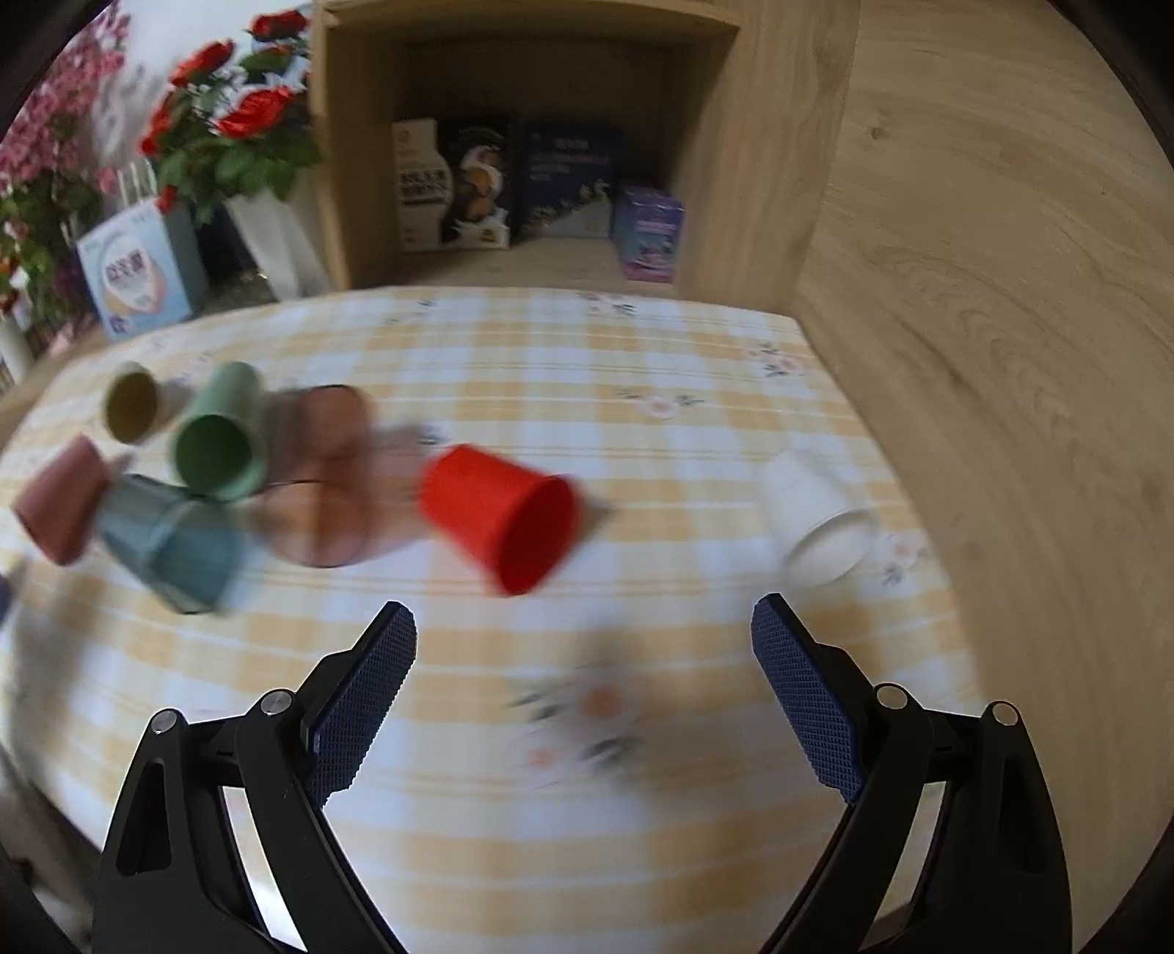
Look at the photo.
From the camera's viewpoint, would 'go right of the white cup at (825,534)' be a good hint for finding the red cup at (478,508)?
a) yes b) no
b)
Working leftmost-first in the camera view, which should be grasped before the other, the green cup at (218,452) or the red cup at (478,508)?
a) the red cup b) the green cup
b)
If this photo were rotated a quarter turn anticlockwise, which part would the white cup at (825,534) end up in, top or bottom?
a) bottom b) top
b)
